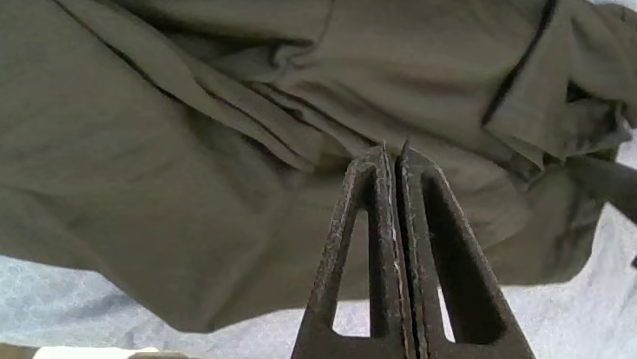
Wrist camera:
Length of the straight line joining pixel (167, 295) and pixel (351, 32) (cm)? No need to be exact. Going straight from pixel (167, 295) to pixel (351, 32) covers 16 cm.
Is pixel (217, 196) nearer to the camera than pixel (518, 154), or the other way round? Of pixel (217, 196) and pixel (518, 154), the one nearer the lens is pixel (217, 196).
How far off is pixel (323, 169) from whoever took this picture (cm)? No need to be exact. Along the camera's viewing axis, pixel (323, 169) is 30 cm out.
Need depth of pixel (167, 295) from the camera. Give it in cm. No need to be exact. The depth at pixel (167, 295) is 29 cm.
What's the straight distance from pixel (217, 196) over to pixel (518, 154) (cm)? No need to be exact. Pixel (217, 196) and pixel (518, 154) are 19 cm apart.
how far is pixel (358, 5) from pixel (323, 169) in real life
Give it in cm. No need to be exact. In the real scene, pixel (323, 169) and pixel (358, 5) are separated by 8 cm, point to point.
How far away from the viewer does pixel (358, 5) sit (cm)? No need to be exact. The range from the camera to pixel (358, 5) is 28 cm.
